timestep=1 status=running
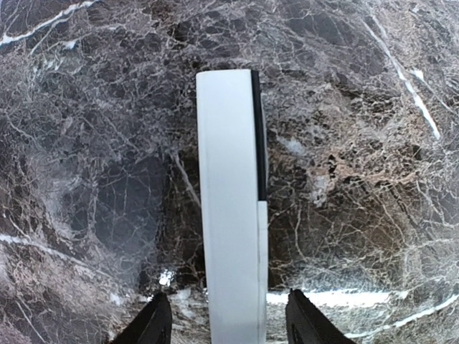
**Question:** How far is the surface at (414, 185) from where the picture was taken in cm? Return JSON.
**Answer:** {"answer_cm": 11.3}

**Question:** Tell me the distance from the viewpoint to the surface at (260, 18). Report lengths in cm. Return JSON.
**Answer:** {"answer_cm": 11.6}

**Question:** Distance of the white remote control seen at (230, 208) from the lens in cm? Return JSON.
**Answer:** {"answer_cm": 9.1}

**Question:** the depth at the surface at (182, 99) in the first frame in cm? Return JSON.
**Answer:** {"answer_cm": 12.0}

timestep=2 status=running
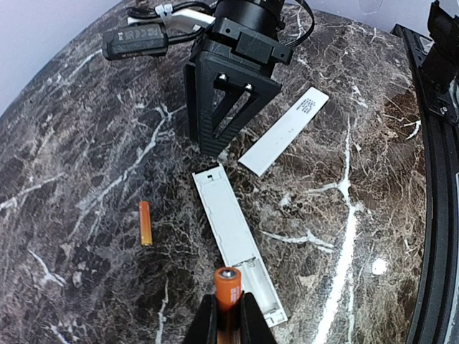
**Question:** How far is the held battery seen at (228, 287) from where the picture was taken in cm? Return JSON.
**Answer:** {"answer_cm": 8.3}

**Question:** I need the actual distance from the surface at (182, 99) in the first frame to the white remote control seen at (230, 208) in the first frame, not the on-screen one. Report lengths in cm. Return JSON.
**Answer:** {"answer_cm": 6.2}

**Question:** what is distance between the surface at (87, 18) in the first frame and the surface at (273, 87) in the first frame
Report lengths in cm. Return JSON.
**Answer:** {"answer_cm": 12.8}

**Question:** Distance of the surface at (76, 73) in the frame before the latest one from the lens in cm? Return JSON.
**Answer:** {"answer_cm": 12.3}

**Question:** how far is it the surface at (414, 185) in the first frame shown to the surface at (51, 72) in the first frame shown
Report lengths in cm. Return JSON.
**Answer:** {"answer_cm": 23.4}

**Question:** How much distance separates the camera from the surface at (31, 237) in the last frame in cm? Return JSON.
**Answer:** {"answer_cm": 22.5}

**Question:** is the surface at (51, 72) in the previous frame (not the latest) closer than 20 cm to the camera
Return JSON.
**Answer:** {"answer": true}

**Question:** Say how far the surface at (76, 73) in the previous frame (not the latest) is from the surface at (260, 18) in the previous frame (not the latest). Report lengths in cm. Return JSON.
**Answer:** {"answer_cm": 11.3}

